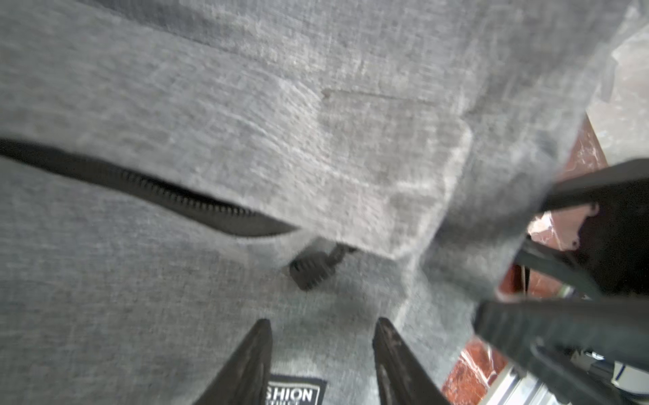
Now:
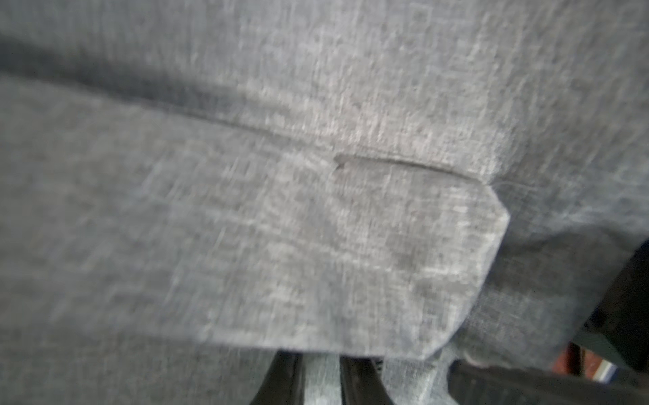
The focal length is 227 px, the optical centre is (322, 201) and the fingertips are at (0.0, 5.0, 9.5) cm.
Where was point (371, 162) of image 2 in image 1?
[354, 94]
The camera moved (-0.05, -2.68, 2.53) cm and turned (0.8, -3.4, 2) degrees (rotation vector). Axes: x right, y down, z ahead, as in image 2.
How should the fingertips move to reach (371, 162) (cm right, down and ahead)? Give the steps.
Same point in image 1: (354, 94)
Lens distortion: small, but non-square pixels can throw off triangulation
Depth ≈ 7.7 cm
Right of the camera = (x - centre x) * depth / focal length = (371 - 322) * 7.7 / 227 = 1.7 cm
Down from the camera = (y - centre y) * depth / focal length = (162 - 201) * 7.7 / 227 = -1.3 cm
Offset = (right, down, depth) - fingertips = (1.7, -1.3, 7.7) - (0.0, 5.0, 9.5) = (1.7, -6.3, -1.8) cm
Between the fingers? no
